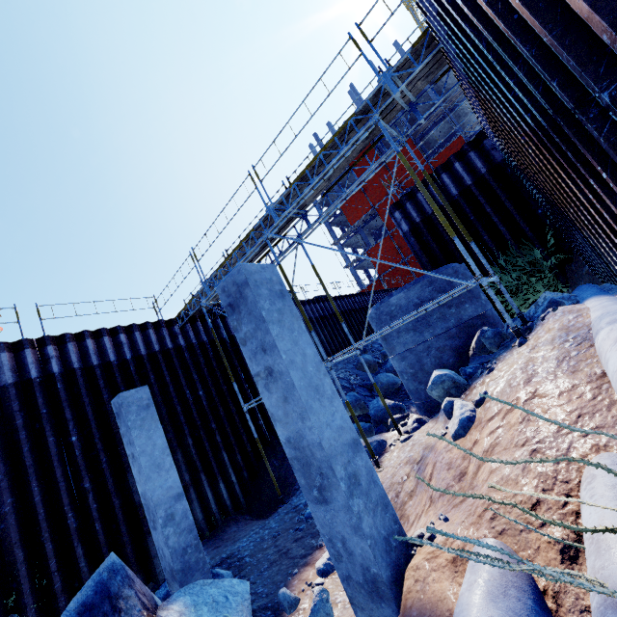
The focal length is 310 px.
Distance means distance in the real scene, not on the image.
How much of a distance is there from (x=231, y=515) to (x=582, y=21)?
506 inches

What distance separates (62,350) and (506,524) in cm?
1169

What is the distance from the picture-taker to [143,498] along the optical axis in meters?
6.47

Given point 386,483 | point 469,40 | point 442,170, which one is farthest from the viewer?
point 442,170

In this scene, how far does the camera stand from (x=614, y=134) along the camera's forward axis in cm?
185

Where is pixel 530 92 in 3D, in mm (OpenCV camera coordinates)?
(2040, -1987, 2832)

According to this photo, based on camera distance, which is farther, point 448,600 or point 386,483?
point 386,483

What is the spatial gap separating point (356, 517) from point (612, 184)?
357 centimetres

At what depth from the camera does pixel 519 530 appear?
2.46m

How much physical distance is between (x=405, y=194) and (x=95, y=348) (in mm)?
12276

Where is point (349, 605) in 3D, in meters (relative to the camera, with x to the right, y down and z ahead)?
(0.54, 3.90, 4.04)

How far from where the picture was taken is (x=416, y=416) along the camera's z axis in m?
9.01

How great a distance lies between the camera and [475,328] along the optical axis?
8.13 meters

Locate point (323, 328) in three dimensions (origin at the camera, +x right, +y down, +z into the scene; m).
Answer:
(0.92, 1.22, 19.02)

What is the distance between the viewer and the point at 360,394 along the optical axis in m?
14.2

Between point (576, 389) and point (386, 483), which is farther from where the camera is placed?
point (386, 483)

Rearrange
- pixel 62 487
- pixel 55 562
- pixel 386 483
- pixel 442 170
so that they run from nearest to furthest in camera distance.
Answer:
pixel 386 483 → pixel 55 562 → pixel 62 487 → pixel 442 170

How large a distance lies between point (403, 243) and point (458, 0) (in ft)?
122

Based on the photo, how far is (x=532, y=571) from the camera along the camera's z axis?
1.82 meters

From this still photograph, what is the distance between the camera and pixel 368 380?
50.7ft

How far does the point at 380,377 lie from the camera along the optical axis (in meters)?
14.6

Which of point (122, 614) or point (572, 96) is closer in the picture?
point (572, 96)

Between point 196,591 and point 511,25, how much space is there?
22.9 feet
